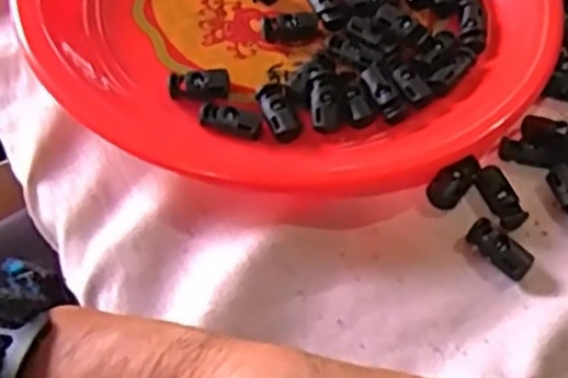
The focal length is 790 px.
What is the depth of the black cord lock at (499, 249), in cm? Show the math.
Edges: (472, 224), (527, 273)
Physical size ~ 3.0 cm
Apparent size = sqrt((527 - 472)**2 + (273 - 224)**2) = 74 px
Distance = focal length * physical size / apparent size = 790 * 3.0 / 74 = 32.0 cm
